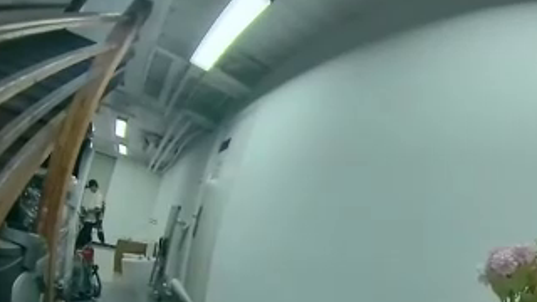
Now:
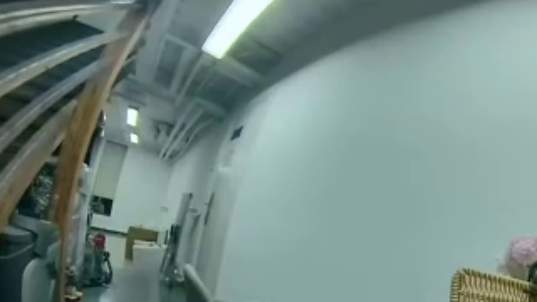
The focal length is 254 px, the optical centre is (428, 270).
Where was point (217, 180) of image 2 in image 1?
[205, 192]
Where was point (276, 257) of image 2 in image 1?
[263, 270]
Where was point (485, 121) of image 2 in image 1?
[467, 133]
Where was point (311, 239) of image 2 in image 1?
[298, 251]
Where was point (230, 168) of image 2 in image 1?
[218, 180]
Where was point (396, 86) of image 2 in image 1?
[381, 99]
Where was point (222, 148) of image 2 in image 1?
[210, 160]
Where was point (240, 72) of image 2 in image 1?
[228, 84]
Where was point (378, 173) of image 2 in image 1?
[363, 185]
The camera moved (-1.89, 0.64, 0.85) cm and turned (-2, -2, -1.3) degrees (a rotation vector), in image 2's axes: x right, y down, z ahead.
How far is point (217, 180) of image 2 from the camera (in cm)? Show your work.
Same point in image 1: (205, 192)
Lens distortion: too large to triangulate
Depth by eye ≈ 222.6 cm
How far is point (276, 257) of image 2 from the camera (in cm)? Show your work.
Same point in image 1: (263, 270)
Lens distortion: too large to triangulate
Depth by eye ≈ 132.9 cm
